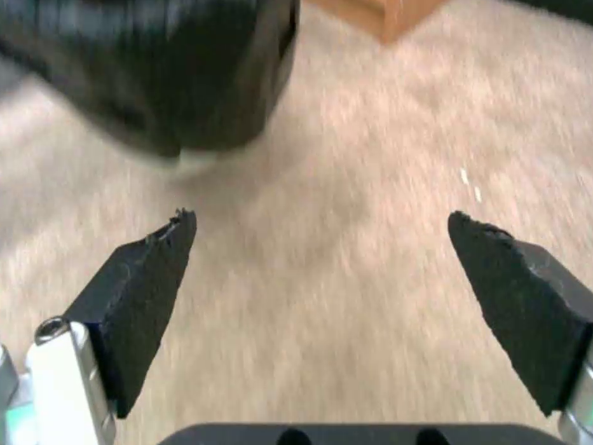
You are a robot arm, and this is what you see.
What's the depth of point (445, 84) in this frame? 53.5 cm.
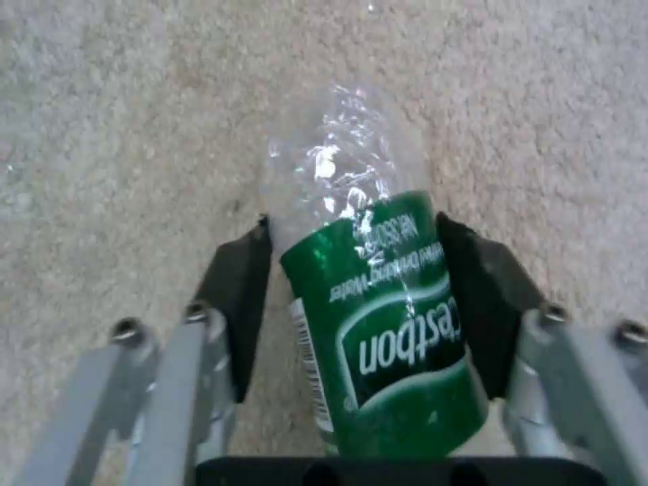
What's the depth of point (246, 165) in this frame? 15.0 cm.
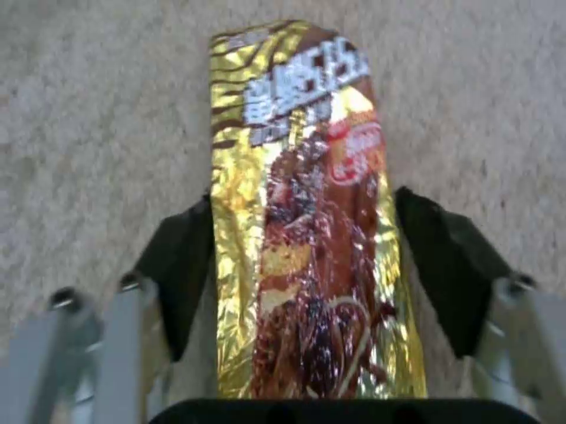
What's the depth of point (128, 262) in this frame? 11.7 cm.
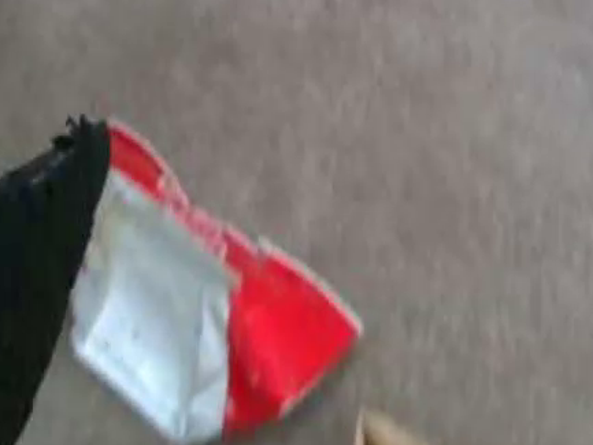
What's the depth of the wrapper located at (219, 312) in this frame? 28.1 cm.
